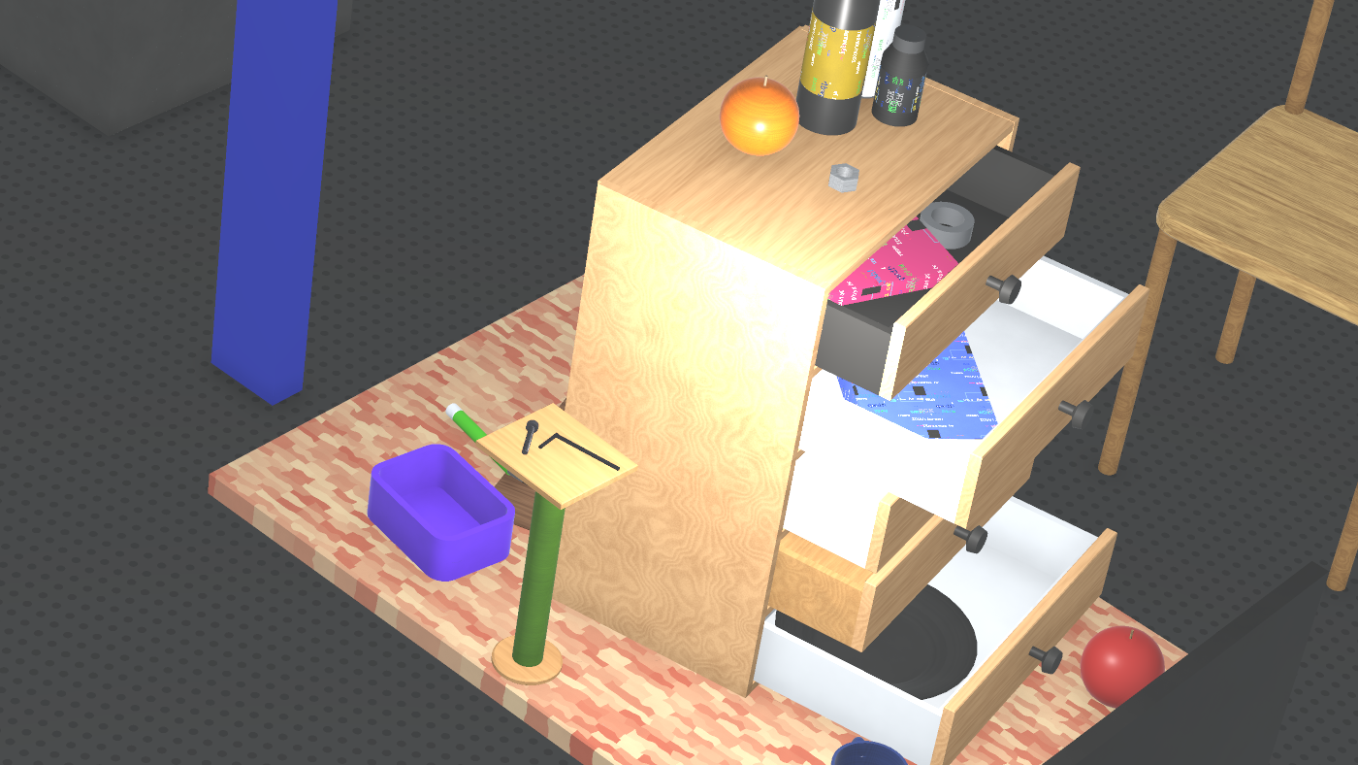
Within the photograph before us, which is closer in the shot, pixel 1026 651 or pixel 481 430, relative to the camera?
pixel 1026 651

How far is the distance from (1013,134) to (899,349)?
361 millimetres

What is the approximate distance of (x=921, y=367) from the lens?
3.28 meters

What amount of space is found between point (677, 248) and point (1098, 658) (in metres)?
0.61

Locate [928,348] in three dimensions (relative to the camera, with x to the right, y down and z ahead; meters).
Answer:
(0.224, -0.031, 3.272)

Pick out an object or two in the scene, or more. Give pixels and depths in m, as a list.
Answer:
- bin (440, 512): 3.645 m
- bolt (531, 430): 3.340 m

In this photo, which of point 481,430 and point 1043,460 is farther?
point 1043,460

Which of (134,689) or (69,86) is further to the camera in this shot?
(69,86)

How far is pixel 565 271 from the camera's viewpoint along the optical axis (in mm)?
5600

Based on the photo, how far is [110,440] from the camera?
5.12m

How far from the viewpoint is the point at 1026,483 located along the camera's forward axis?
17.481 feet

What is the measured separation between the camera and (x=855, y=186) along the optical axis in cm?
333.0

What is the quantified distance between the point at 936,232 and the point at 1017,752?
50.2 cm

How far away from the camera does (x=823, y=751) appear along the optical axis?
11.294 ft

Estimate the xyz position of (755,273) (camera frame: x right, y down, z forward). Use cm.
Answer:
(6.8, -9.7, 323.6)

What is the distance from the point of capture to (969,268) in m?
3.28

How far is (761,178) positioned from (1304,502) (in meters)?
2.25

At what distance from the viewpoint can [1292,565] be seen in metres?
5.26
